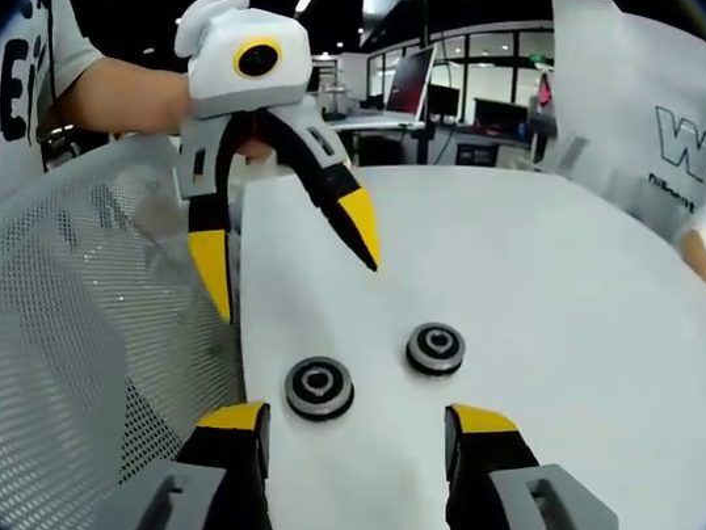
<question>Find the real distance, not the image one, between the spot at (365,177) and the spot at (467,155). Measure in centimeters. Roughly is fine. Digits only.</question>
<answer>146</answer>
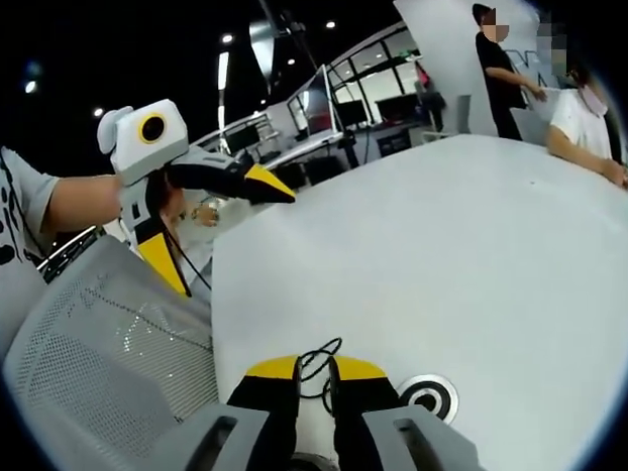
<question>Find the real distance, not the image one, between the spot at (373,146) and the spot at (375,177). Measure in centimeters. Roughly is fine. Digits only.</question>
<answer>129</answer>
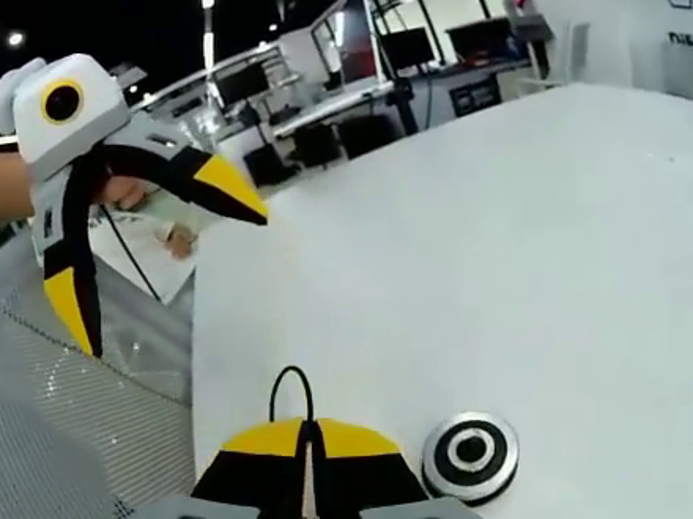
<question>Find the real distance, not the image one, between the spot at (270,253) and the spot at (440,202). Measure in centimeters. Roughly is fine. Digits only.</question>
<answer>19</answer>
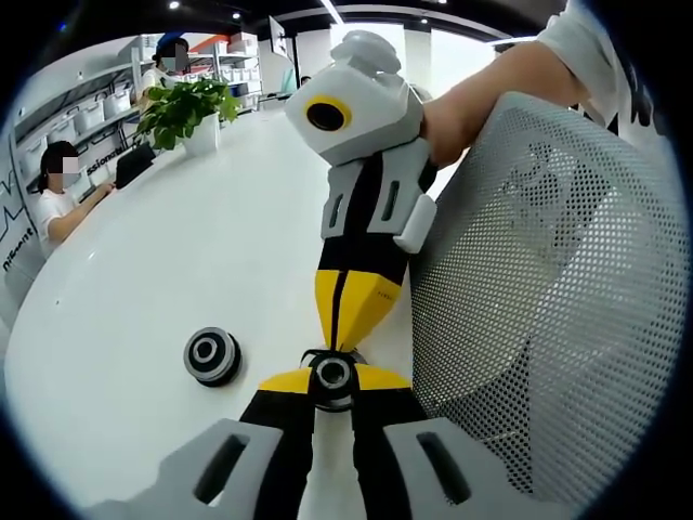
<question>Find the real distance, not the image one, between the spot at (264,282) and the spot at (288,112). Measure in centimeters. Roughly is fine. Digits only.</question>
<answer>14</answer>
